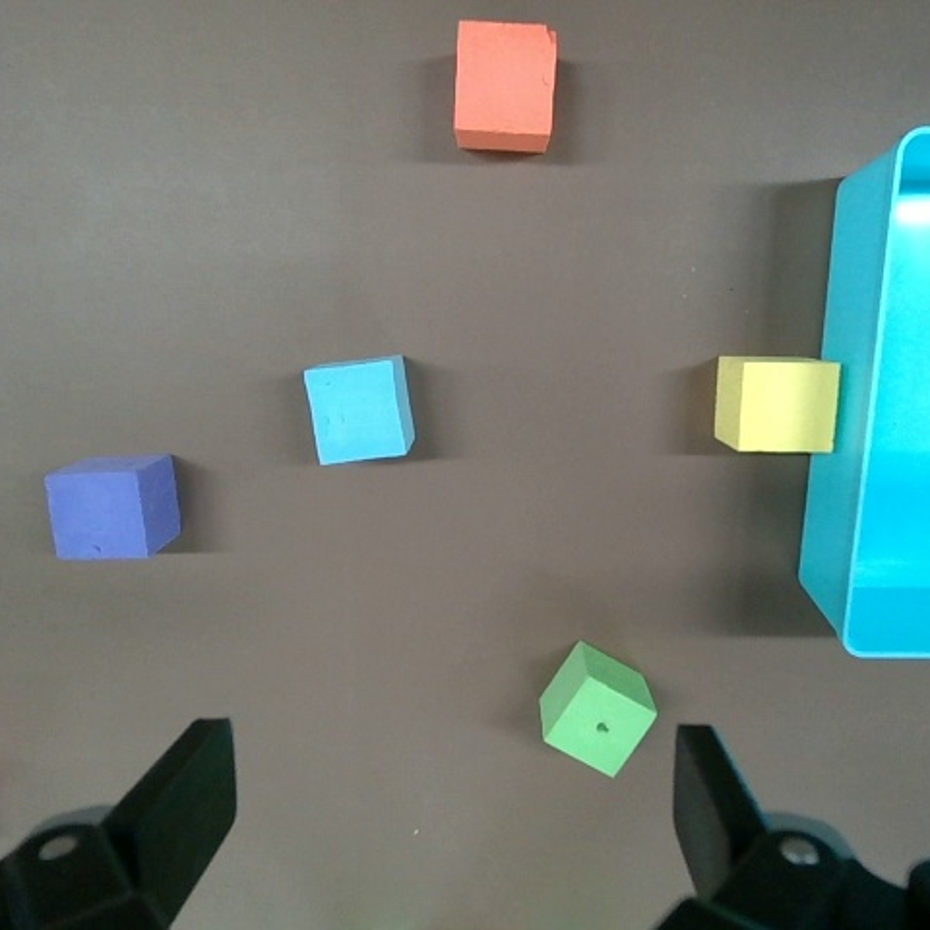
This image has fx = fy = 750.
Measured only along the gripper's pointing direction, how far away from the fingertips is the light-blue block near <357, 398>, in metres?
0.331 m
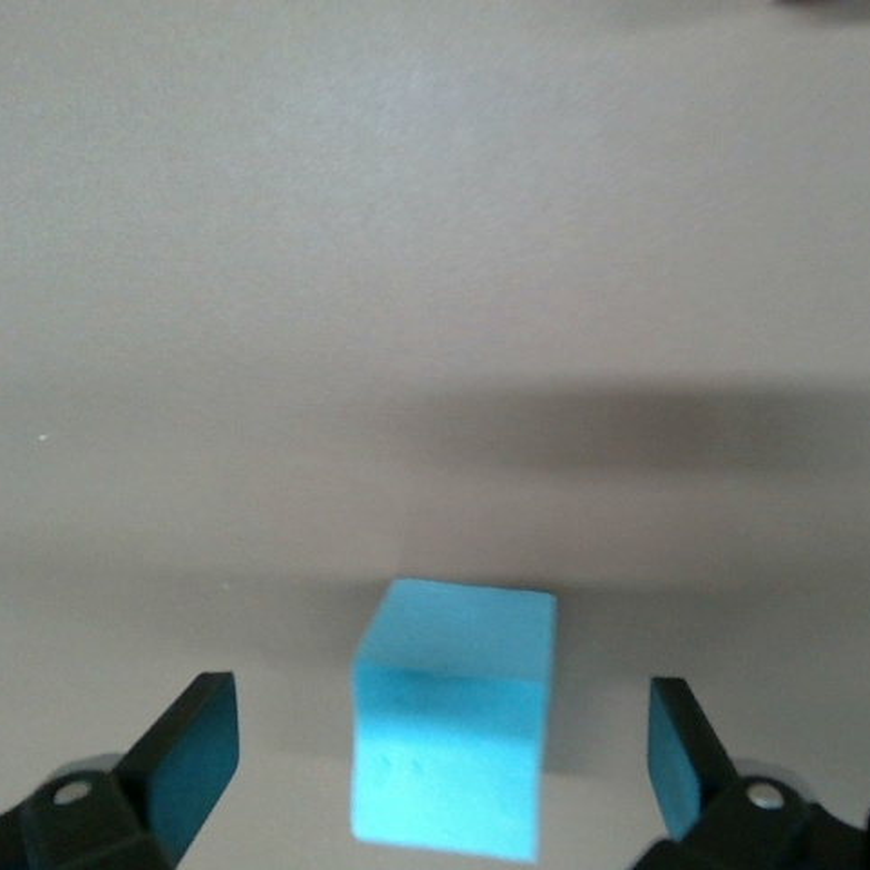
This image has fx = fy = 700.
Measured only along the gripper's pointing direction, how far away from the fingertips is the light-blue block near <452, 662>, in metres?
0.050 m
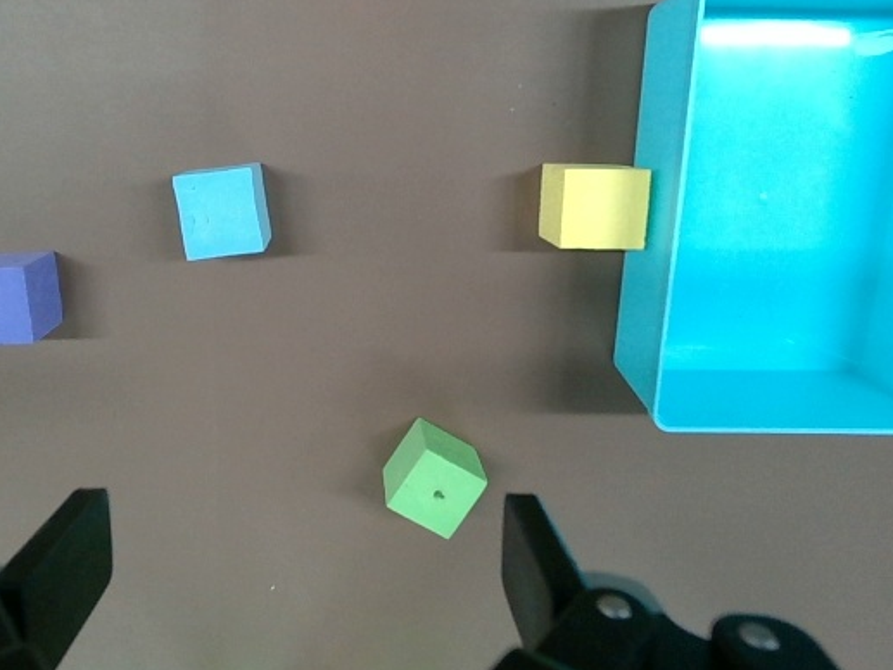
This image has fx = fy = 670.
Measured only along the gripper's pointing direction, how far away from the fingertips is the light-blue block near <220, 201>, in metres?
0.331 m
